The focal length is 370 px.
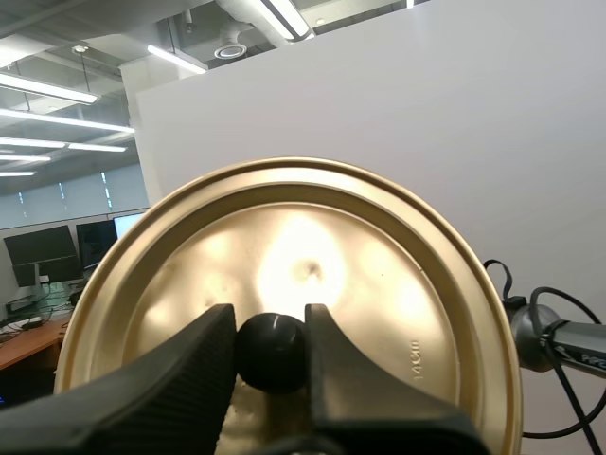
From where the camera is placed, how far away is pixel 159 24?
8.542 ft

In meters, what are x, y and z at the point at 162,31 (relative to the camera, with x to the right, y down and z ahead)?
(-1.078, -1.427, 2.670)

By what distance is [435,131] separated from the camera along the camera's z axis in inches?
23.58

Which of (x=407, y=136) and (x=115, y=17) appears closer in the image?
(x=407, y=136)

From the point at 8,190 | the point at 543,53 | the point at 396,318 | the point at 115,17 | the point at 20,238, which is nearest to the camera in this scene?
the point at 396,318

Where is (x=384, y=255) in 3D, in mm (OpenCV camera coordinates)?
(30, 11, 147)

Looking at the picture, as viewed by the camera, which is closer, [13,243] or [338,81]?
[338,81]

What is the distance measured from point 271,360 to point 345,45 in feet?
2.020

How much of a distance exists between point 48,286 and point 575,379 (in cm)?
288.5

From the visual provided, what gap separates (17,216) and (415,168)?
4.789 m

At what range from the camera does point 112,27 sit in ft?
7.219

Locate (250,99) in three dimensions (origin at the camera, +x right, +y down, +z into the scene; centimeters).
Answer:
(-10.8, -23.4, 67.3)

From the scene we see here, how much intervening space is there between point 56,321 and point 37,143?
2.500m

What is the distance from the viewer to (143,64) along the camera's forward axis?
2.884 meters

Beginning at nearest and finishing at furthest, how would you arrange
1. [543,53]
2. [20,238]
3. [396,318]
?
1. [396,318]
2. [543,53]
3. [20,238]

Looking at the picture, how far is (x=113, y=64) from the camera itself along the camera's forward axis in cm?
324.5

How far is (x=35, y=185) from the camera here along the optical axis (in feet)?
13.012

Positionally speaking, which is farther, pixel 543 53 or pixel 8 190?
pixel 8 190

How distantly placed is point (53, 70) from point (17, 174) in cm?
136.5

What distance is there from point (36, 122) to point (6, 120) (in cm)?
30.8

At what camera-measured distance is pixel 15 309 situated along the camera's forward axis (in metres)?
2.353

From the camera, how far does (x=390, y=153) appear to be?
623 millimetres

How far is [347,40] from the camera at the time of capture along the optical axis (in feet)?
2.032
